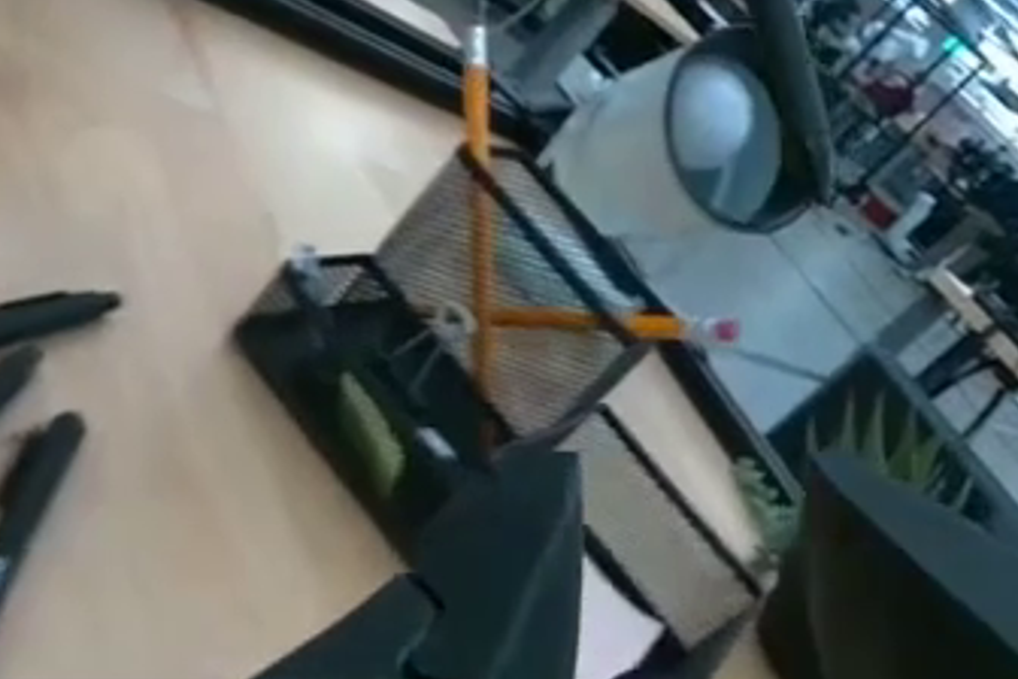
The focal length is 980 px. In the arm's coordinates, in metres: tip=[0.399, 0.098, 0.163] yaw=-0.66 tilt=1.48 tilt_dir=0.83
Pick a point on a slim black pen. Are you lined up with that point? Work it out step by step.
Slim black pen: pixel (25, 495)
Going straight down, the gripper lands: below the picture
Gap right in the picture ≈ -0.066 m
Gap up in the picture ≈ 0.113 m
Picture right, in the arm's axes = (cos(yaw), sin(yaw)) = (cos(-0.66), sin(-0.66)) = (0.790, -0.613)
Picture up, in the arm's axes = (-sin(yaw), cos(yaw)) = (0.613, 0.790)
Move = gap right × picture right + gap up × picture up = -0.066 × (0.790, -0.613) + 0.113 × (0.613, 0.790) = (0.017, 0.130) m
Goal = tip + move = (0.399, 0.098) + (0.017, 0.130) = (0.416, 0.228) m
Length of the move = √(0.017² + 0.130²) = 0.131 m
Lined up (within 0.02 m)? 0.131 ≥ 0.02, so no
